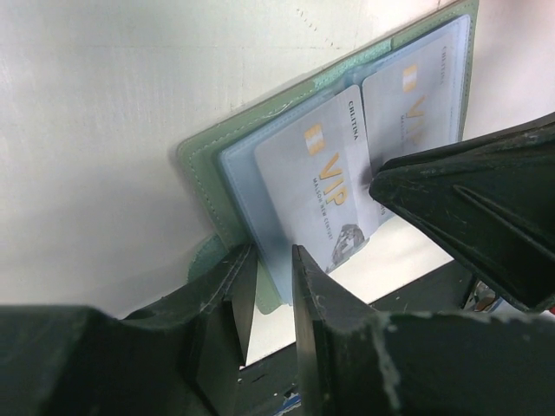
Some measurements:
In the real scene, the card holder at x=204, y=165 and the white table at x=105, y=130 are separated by 3.3 centimetres, point to point.
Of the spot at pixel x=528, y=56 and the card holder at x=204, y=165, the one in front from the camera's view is the card holder at x=204, y=165.
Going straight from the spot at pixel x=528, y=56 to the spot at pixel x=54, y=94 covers 26.1 centimetres.
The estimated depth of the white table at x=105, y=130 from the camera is 10.0 centimetres.
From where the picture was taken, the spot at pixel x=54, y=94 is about 8.9 centimetres away.
